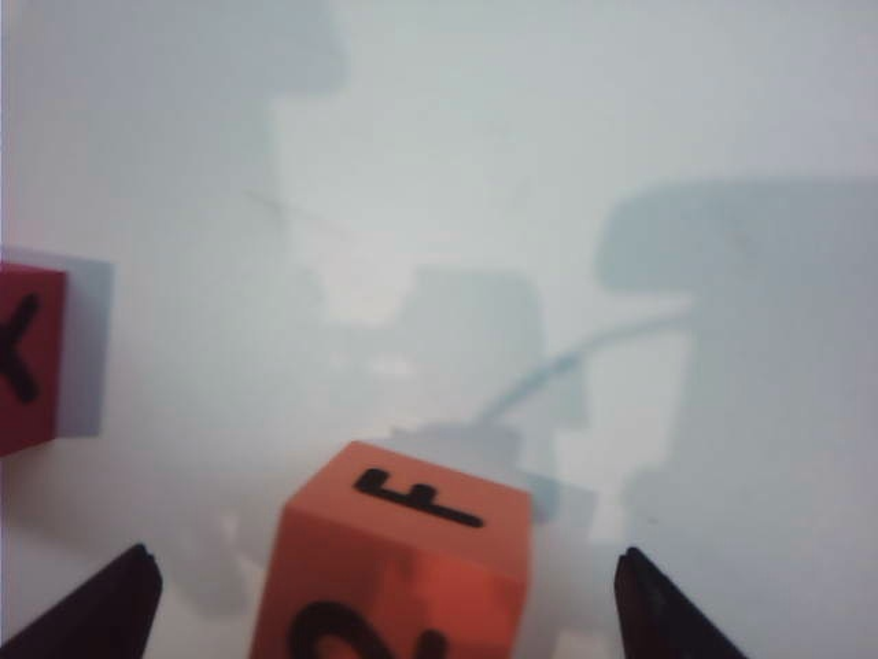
How much left-right adjustment before the fingers are lined up with the red block at <32, 291>? Answer: 10.6 cm to the left, approximately.
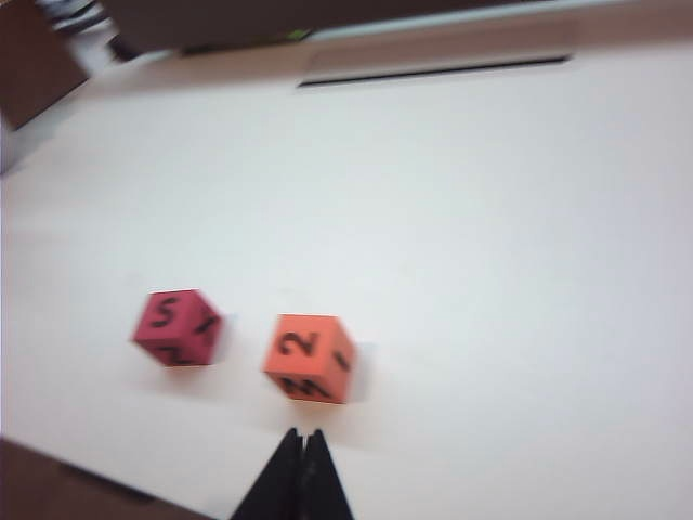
How much left-right adjustment before the fingers are lined up with the red block at <179, 327>? Answer: 14.4 cm to the left, approximately.
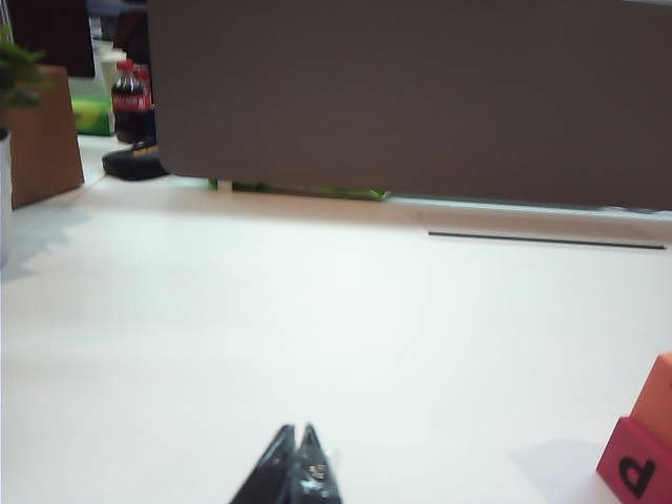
How much left-right adjustment before the fingers are lined up with the orange block at <652, 412>? Answer: 19.5 cm to the right, approximately.
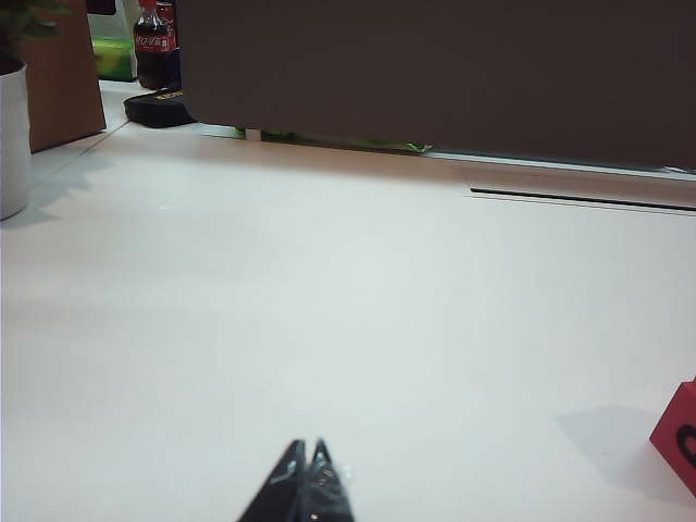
How much left-right adjustment before the fingers are lined up with the red block at <672, 437>? Answer: 19.8 cm to the right, approximately.
